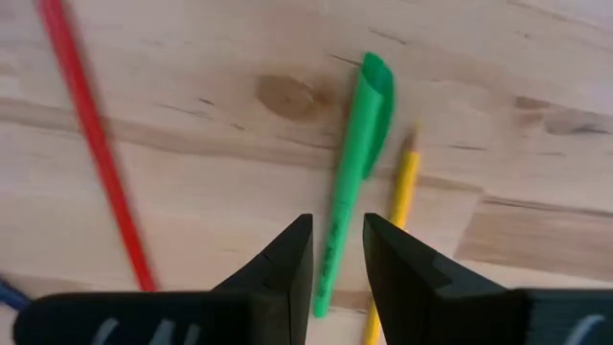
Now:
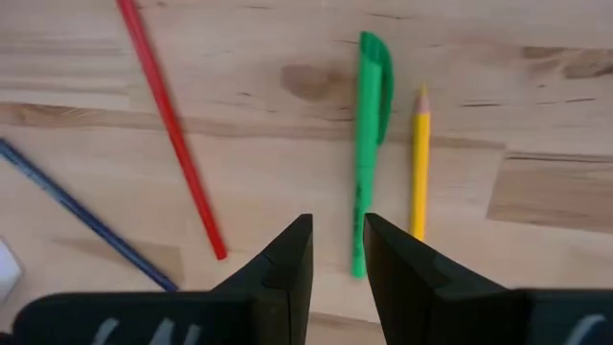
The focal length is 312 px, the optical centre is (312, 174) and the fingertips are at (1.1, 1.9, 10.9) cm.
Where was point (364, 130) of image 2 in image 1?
[352, 161]
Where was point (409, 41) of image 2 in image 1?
[411, 72]
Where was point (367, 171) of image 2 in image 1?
[347, 205]
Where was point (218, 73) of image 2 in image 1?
[170, 69]
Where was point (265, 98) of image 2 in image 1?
[231, 109]
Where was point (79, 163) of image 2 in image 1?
out of view
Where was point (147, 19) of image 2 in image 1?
out of view
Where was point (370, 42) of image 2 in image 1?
[373, 65]
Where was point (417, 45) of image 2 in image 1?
[419, 77]
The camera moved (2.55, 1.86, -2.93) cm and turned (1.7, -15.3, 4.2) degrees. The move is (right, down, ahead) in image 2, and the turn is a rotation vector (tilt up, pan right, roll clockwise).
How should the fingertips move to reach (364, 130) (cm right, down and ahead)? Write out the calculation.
Same point in image 1: (352, 161)
Lens distortion: small
Without the rotation = (352, 161) rotated by (-1.7, 15.3, -4.2) degrees = (441, 163)
Disparity in x = 441 − 364 = 77 px
Pixels from centre = 441 − 312 = 129 px
Depth = (focal length × move right − pixels from centre × move ahead) / disparity = (312 × 2.55 − 129 × (-2.93)) / 77 = (795.6 − (-377.97)) / 77 = 1173.57 / 77 = 15.2 cm
Right of the camera = (x − centre x) × depth / focal length = (364 − 312) × 15.2 / 312 = 2.5 cm
Down from the camera = (y − centre y) × depth / focal length = (130 − 174) × 15.2 / 312 = -2.1 cm
From the fingertips = (right, down, depth) − fingertips = (2.5, -2.1, 15.2) − (1.1, 1.9, 10.9) = (1.4, -4.0, 4.3) cm
Is that point where the fingertips would close? no
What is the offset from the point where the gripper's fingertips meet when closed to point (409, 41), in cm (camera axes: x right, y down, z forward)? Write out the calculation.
Same point in image 1: (411, 72)
Lens distortion: small
Without the rotation = (411, 72) rotated by (-1.7, 15.3, -4.2) degrees = (503, 59)
Disparity in x = 503 − 409 = 94 px
Pixels from centre = 503 − 312 = 191 px
Depth = (focal length × move right − pixels from centre × move ahead) / disparity = (312 × 2.55 − 191 × (-2.93)) / 94 = (795.6 − (-559.63)) / 94 = 1355.23 / 94 = 14.4 cm
Right of the camera = (x − centre x) × depth / focal length = (409 − 312) × 14.4 / 312 = 4.5 cm
Down from the camera = (y − centre y) × depth / focal length = (41 − 174) × 14.4 / 312 = -6.1 cm
From the fingertips = (right, down, depth) − fingertips = (4.5, -6.1, 14.4) − (1.1, 1.9, 10.9) = (3.4, -8.0, 3.5) cm
Is that point where the fingertips would close? no
